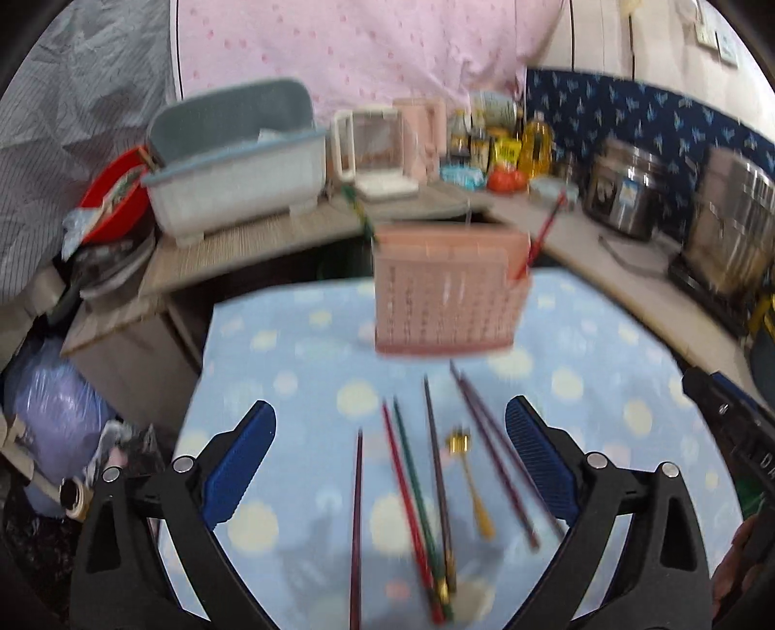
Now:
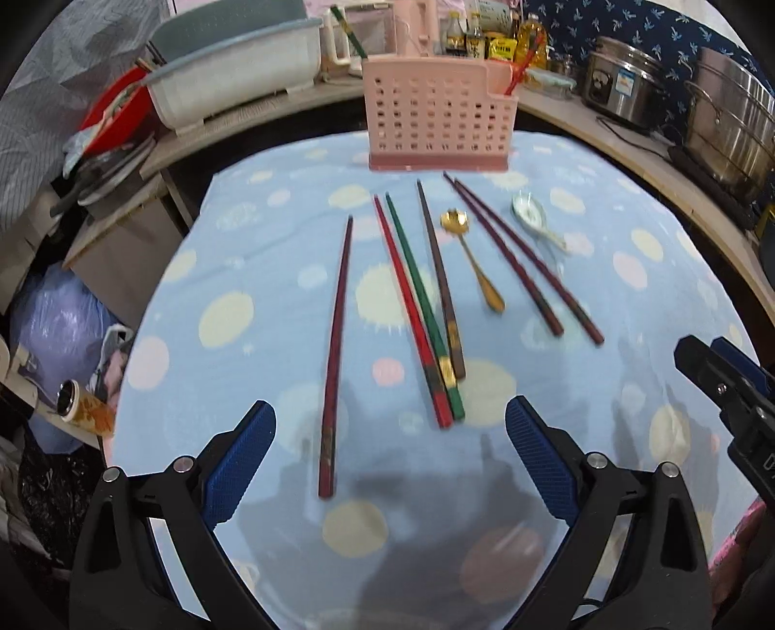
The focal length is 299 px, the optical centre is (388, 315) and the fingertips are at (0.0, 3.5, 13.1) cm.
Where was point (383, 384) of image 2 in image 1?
[394, 599]
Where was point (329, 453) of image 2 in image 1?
out of view
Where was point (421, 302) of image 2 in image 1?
[425, 533]
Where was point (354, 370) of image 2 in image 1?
[371, 589]
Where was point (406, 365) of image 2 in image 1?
[411, 585]
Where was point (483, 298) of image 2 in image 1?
[477, 525]
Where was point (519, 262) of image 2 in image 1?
[513, 482]
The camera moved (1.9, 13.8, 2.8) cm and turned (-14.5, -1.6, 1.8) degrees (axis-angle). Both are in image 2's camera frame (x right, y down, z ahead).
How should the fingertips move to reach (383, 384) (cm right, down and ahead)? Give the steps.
Match in image 1: (394, 599)
Lens distortion: too large to triangulate
Estimated depth ~ 17.9 cm
Right of the camera = (x - centre x) * depth / focal length = (383 - 388) * 17.9 / 299 = -0.3 cm
Down from the camera = (y - centre y) * depth / focal length = (384 - 315) * 17.9 / 299 = 4.1 cm
From the fingertips = (right, down, depth) - fingertips = (-0.3, 4.1, 17.9) - (0.0, 3.5, 13.1) = (-0.3, 0.6, 4.8) cm
If I closed now, would that point be between the fingertips? no
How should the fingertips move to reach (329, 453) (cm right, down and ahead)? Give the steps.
Match in image 1: out of view, so can't triangulate
Estimated depth ~ 15.2 cm
Right of the camera ~ -3.3 cm
Down from the camera ~ 7.7 cm
From the fingertips = (right, down, depth) - fingertips = (-3.3, 7.7, 15.2) - (0.0, 3.5, 13.1) = (-3.3, 4.2, 2.1) cm
If I closed now, would that point be between the fingertips? no
